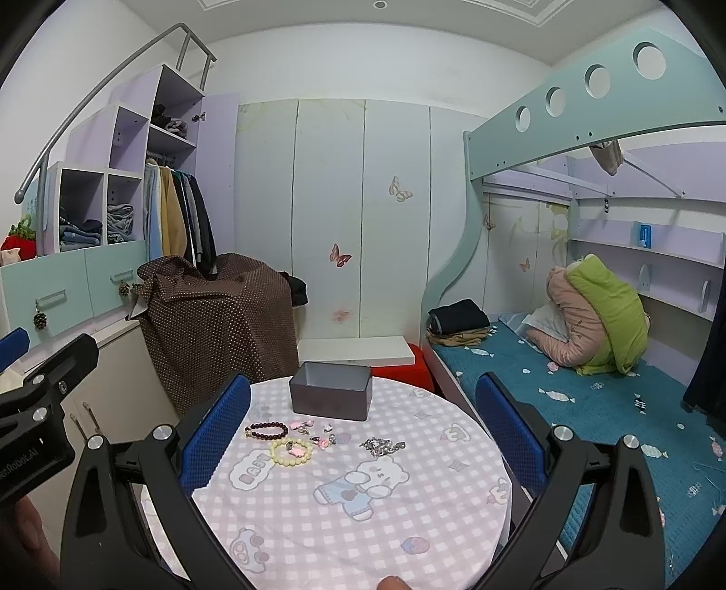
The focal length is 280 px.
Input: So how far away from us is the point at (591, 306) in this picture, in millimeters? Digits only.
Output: 987
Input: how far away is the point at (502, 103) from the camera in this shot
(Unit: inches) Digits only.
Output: 54.9
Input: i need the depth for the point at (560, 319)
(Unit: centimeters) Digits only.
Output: 119.0
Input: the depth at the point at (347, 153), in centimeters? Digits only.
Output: 143.9
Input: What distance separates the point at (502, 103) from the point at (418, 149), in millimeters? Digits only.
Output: 780
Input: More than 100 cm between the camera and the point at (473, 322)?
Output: yep
